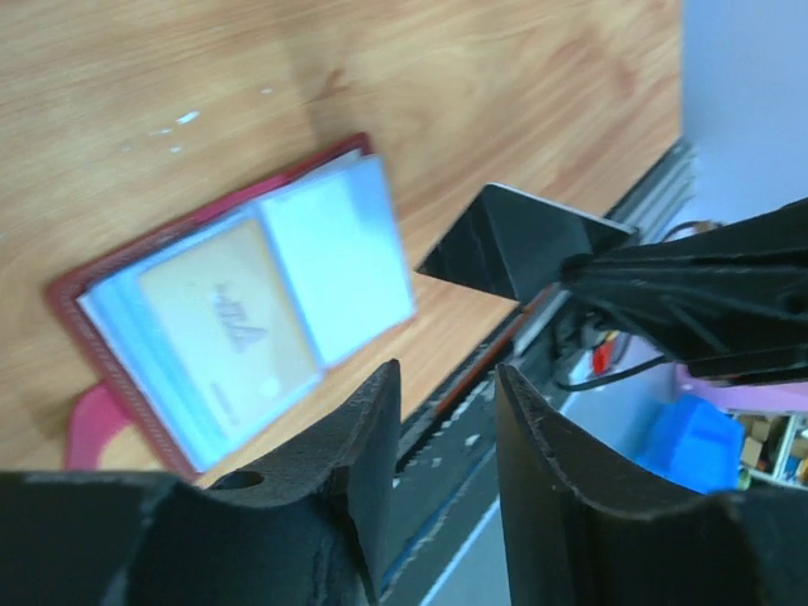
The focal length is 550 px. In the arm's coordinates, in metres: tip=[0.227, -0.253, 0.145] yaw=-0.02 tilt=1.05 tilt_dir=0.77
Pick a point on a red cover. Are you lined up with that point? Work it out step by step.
Red cover: at (68, 287)
Where the gripper would land if lowered straight down: (214, 305)
Gap right in the image ≈ -0.049 m
Gap up in the image ≈ 0.014 m
Image right, in the arm's axes = (cos(yaw), sin(yaw)) = (cos(-0.02), sin(-0.02)) = (1.000, -0.020)
Image up, in the arm's axes = (-sin(yaw), cos(yaw)) = (0.020, 1.000)
Move = gap right · image right + gap up · image up = -0.049 · (1.000, -0.020) + 0.014 · (0.020, 1.000) = (-0.049, 0.015) m
Goal = tip + move = (0.227, -0.253) + (-0.049, 0.015) = (0.178, -0.238) m
Distance to move = √((-0.049)² + 0.015²) = 0.051 m
Lined up (within 0.02 m)? 0.051 ≥ 0.02, so no
